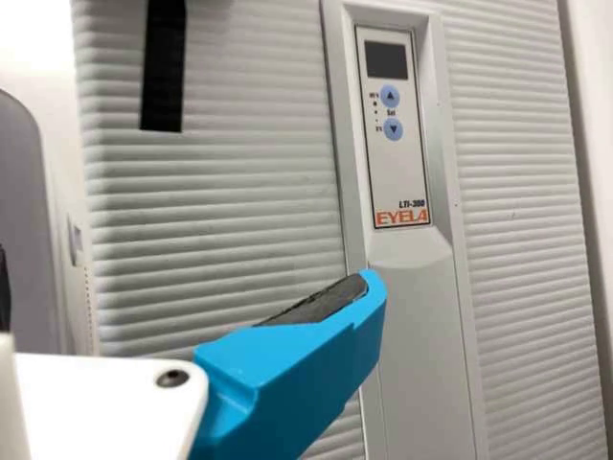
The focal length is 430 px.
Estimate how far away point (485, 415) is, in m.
0.185
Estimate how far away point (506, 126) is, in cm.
19.5
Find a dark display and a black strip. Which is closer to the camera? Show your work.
Dark display: at (388, 59), depth: about 18.4 cm
Black strip: at (163, 71), depth: about 15.4 cm
Comparison: 15.4 < 18.4
Closer: black strip
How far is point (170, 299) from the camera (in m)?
0.155
